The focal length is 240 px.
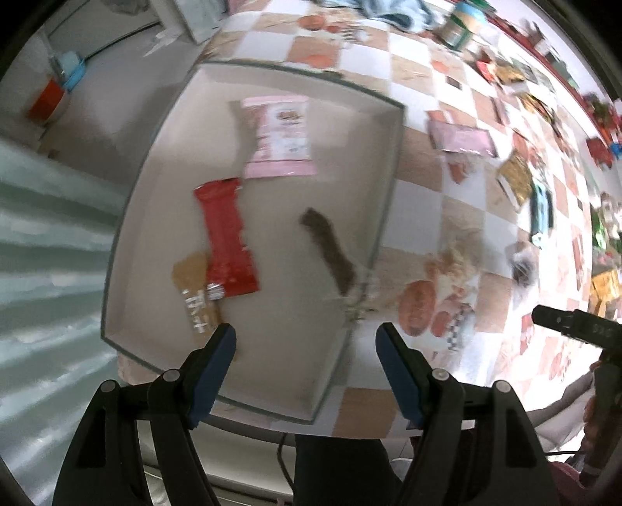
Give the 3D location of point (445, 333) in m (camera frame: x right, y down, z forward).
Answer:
(0.123, 0.060, 0.179)

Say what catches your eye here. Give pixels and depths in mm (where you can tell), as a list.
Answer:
- shallow beige box [393, 187]
- jar [462, 23]
- mauve packet [462, 138]: 180 mm
- pink packet [281, 136]: 154 mm
- dark brown bar [331, 249]: 147 mm
- tan packet [194, 288]: 157 mm

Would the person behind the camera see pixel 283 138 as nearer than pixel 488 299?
Yes

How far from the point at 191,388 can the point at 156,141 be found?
0.179 m

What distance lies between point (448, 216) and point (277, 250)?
0.149m

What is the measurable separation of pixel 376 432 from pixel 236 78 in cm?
34.9

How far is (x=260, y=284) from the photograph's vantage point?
0.565ft

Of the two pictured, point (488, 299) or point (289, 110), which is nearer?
point (289, 110)

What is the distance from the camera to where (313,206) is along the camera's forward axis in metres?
0.174

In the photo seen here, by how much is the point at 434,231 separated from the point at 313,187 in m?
0.107

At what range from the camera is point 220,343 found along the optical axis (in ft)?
0.294

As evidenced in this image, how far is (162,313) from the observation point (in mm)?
168

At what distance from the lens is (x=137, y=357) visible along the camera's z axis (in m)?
0.142

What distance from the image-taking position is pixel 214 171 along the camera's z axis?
170 millimetres

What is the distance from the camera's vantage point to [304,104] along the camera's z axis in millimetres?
159

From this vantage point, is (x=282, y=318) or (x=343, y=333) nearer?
(x=343, y=333)

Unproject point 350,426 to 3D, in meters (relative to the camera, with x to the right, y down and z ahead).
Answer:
(0.040, 0.143, 0.177)

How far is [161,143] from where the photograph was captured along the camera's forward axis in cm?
15.3
